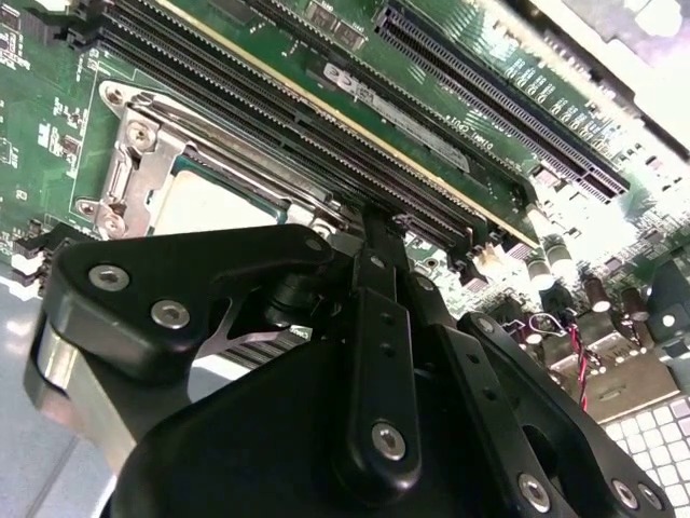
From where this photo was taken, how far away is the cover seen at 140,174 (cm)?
Around 15cm
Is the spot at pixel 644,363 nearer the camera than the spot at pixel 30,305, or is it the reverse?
The spot at pixel 644,363
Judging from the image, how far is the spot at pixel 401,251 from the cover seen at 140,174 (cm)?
Around 9cm
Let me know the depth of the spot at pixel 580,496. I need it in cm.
Around 8cm
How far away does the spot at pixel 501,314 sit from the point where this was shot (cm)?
Around 18cm
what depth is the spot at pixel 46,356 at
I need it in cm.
Around 7cm
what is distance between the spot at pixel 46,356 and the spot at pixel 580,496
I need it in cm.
Around 10cm
